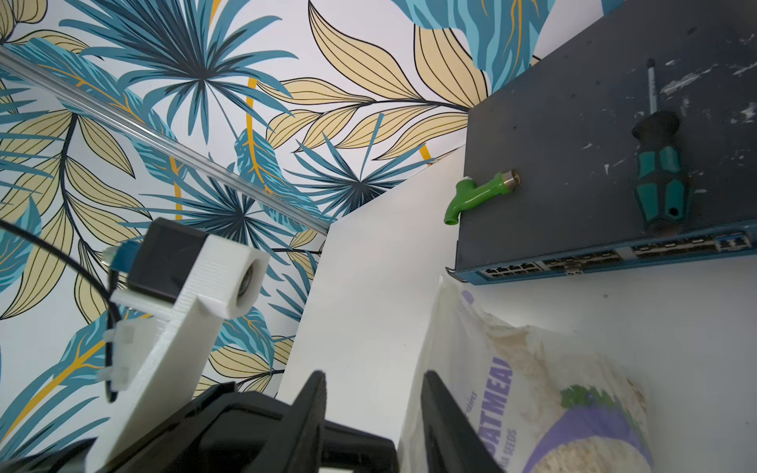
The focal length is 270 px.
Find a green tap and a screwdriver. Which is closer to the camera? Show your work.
Green tap: at (471, 196), depth ≈ 35.1 cm
Screwdriver: at (660, 191), depth ≈ 18.9 cm
Depths: 18.9 < 35.1
Closer to the camera: screwdriver
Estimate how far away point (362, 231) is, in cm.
71.4
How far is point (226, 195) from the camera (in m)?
0.827
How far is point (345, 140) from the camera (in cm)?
61.4
